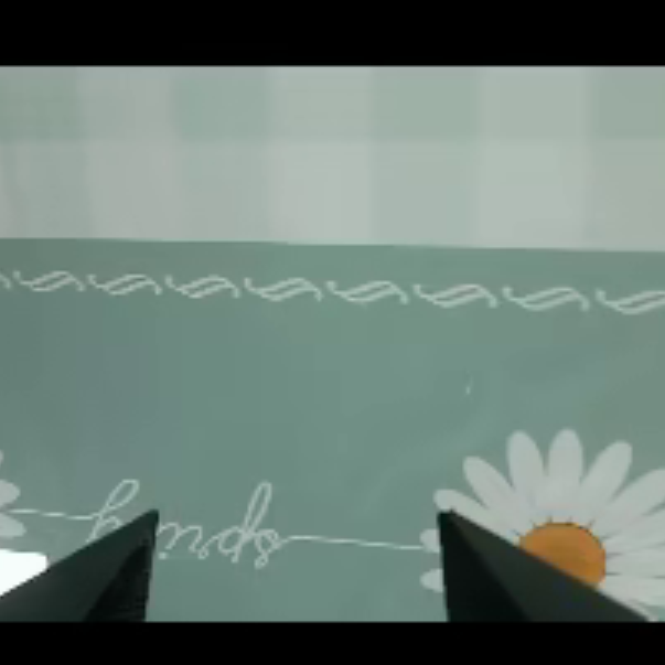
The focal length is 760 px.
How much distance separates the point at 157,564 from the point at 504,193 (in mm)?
241

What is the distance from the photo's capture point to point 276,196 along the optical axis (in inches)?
12.74

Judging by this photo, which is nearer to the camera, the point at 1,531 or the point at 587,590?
the point at 587,590

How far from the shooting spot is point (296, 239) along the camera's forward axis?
327 millimetres

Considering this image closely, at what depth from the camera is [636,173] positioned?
0.987ft

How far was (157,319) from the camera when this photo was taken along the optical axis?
1.127ft

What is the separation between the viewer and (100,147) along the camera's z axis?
32.9 cm

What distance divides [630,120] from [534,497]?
0.16 m

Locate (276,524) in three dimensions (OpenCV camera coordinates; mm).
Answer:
(-27, 92, 357)

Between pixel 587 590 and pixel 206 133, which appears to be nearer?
pixel 587 590

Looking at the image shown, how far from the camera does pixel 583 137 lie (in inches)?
11.83

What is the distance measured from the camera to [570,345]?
12.57 inches

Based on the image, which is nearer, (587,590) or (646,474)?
(587,590)

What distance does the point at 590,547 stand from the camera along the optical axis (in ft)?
1.10

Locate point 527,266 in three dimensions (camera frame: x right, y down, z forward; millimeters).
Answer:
(79, -27, 315)

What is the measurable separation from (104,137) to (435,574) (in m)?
0.24

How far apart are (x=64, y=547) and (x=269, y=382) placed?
0.15 metres

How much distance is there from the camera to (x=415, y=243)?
320 mm

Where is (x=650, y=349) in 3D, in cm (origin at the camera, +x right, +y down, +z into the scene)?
(12.8, 0.7, 31.5)

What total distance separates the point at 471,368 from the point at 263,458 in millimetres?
104

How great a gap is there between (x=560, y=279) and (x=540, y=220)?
0.083 feet
